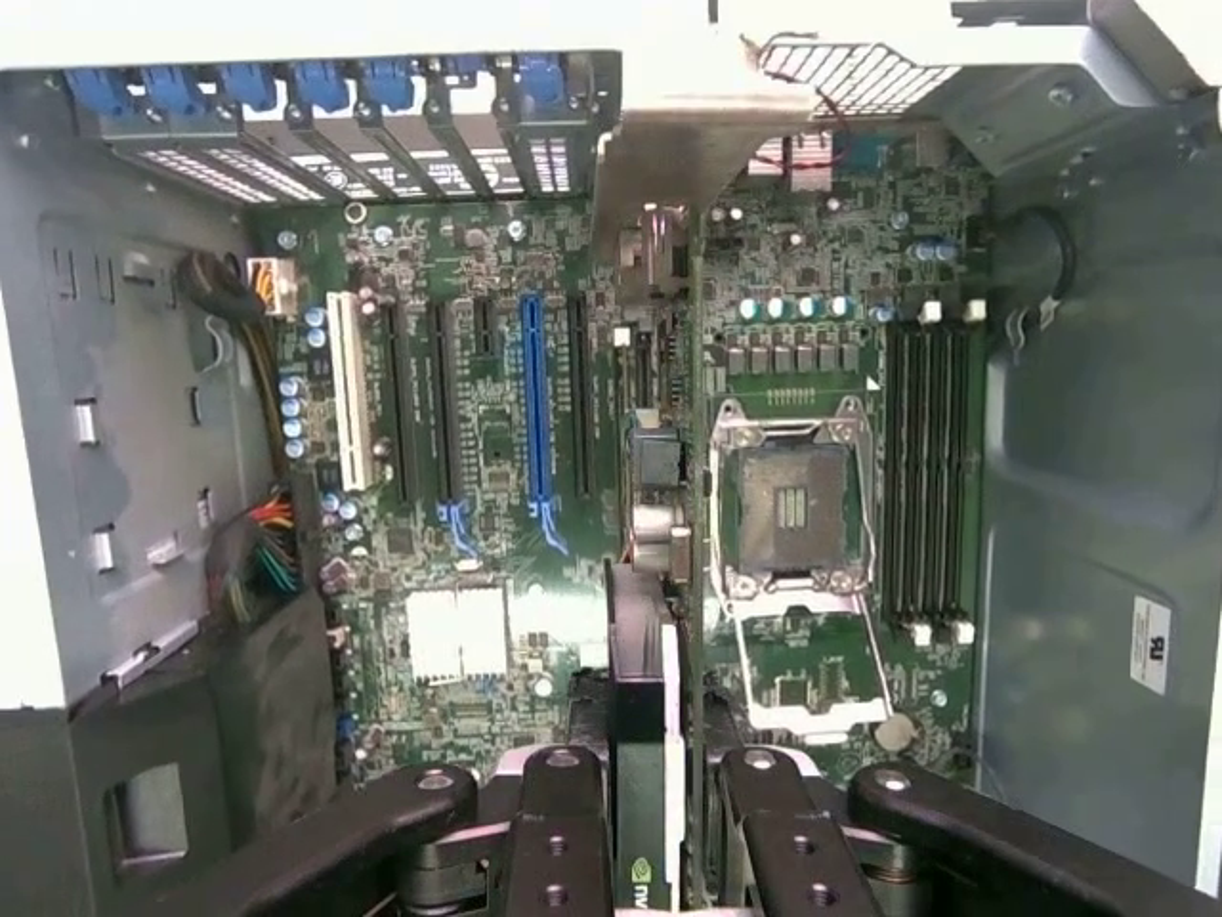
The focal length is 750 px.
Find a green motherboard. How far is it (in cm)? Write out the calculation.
Position in the image: (478, 511)
Endpoints: (324, 521), (979, 450)
Span in pixels = sqrt((979 - 324)^2 + (521 - 450)^2) = 659 px
Physical span: about 30.3 cm
Distance = focal length * physical span / span in pixels = 750 * 30.3 / 659 = 34.5 cm
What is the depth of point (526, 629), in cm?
35.4
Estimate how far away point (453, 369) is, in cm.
33.7
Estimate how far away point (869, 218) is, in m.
0.33
